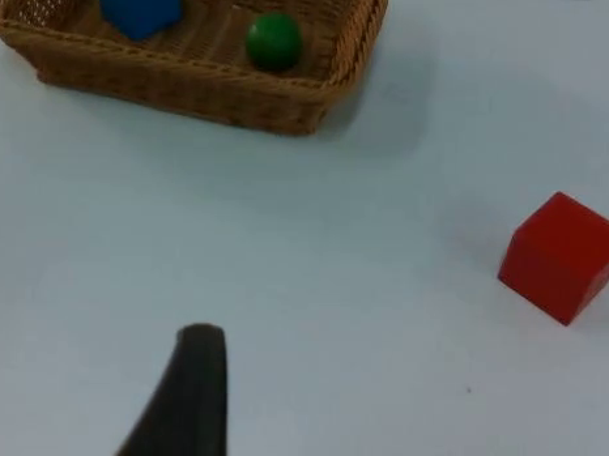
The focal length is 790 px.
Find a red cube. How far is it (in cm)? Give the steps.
Position in the image: (558, 255)
Endpoints: (530, 300), (593, 211)
Size in pixels = √((593 − 530)² + (300 − 211)²) = 109 px
Physical size ≈ 6.6 cm
Distance = focal length × physical size / size in pixels = 790 × 6.6 / 109 = 47.8 cm
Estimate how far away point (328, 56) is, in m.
0.658
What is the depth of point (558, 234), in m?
0.472
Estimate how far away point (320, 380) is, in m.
0.462
